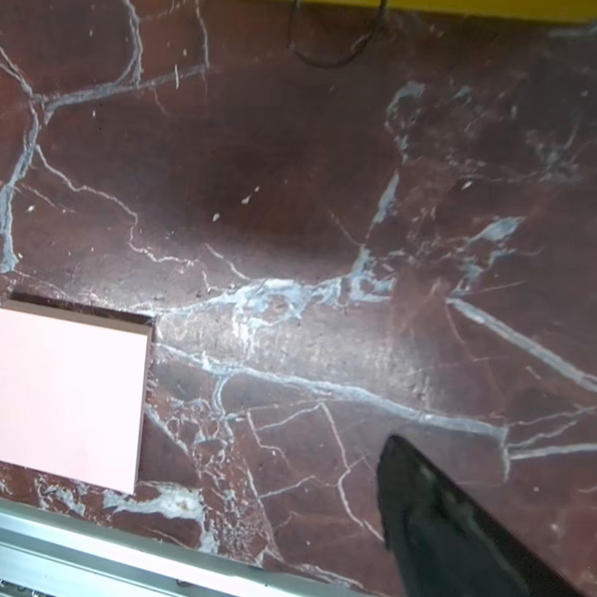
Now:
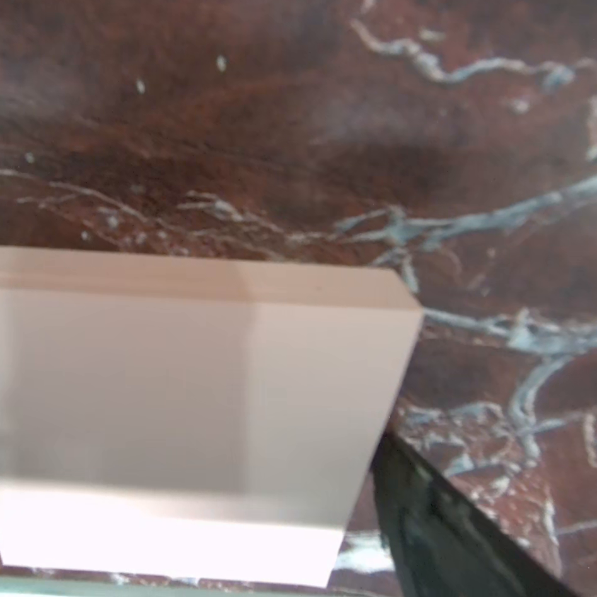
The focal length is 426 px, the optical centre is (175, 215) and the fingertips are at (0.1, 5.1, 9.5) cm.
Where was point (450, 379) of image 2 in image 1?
[183, 383]
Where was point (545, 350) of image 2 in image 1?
[217, 372]
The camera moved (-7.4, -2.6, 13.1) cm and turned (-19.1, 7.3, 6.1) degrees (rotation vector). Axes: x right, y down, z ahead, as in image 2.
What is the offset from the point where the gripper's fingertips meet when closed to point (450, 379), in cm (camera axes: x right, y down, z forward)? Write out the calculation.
Same point in image 1: (183, 383)
Lens distortion: small
Without the rotation = (183, 383) rotated by (19.1, -7.3, -6.1) degrees = (139, 235)
Parallax in x = 139 − 450 = -311 px
Pixels from centre = 139 − 175 = -36 px
Depth = (focal length × move right − pixels from centre × move ahead) / parallax = (426 × (-7.4) − (-36) × 13.1) / (-311) = (-3152.4 − (-471.6)) / (-311) = -2680.8 / (-311) = 8.6 cm
Right of the camera ≈ 5.6 cm
Down from the camera ≈ 3.1 cm
Offset = (right, down, depth) − fingertips = (5.6, 3.1, 8.6) − (0.1, 5.1, 9.5) = (5.5, -2.0, -0.9) cm
Between the fingers? no
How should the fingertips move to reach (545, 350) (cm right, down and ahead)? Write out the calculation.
Same point in image 1: (217, 372)
Lens distortion: small
Without the rotation = (217, 372) rotated by (19.1, -7.3, -6.1) degrees = (169, 221)
Parallax in x = 169 − 545 = -376 px
Pixels from centre = 169 − 175 = -6 px
Depth = (focal length × move right − pixels from centre × move ahead) / parallax = (426 × (-7.4) − (-6) × 13.1) / (-376) = (-3152.4 − (-78.6)) / (-376) = -3073.8 / (-376) = 8.2 cm
Right of the camera ≈ 7.1 cm
Down from the camera ≈ 2.4 cm
Offset = (right, down, depth) − fingertips = (7.1, 2.4, 8.2) − (0.1, 5.1, 9.5) = (7.0, -2.7, -1.3) cm
Between the fingers? no
